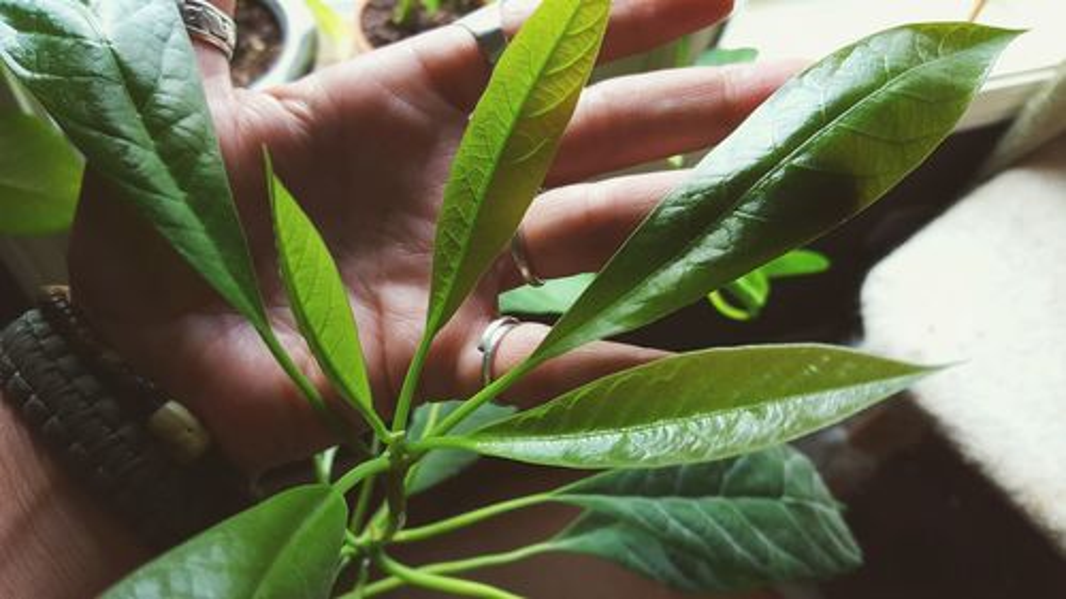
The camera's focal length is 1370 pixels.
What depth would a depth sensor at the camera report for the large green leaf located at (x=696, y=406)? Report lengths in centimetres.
About 30.5 cm from the camera.
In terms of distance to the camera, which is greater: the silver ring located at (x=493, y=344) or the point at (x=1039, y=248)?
The point at (x=1039, y=248) sits farther back.
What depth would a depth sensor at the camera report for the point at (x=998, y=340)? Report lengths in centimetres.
Somewhere near 50.2 cm.
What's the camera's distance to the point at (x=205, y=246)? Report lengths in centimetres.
32.8 cm from the camera.
